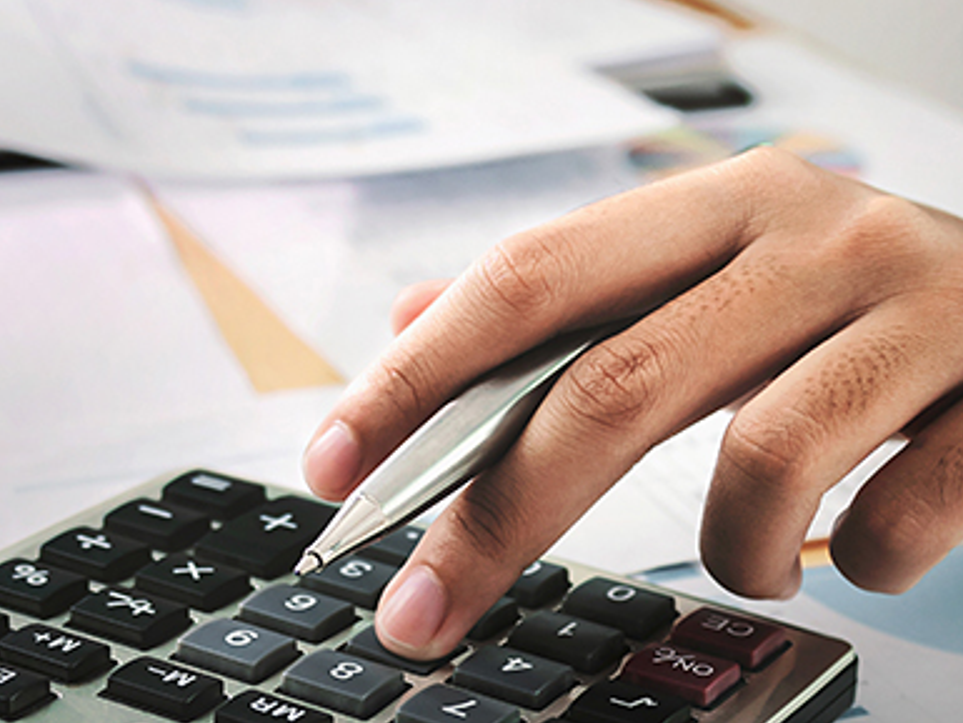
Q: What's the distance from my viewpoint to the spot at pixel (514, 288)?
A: Its depth is about 457 millimeters.
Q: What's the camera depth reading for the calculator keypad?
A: I'd say 428 millimeters.
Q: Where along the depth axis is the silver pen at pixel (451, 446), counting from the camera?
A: Somewhere near 433 millimeters.
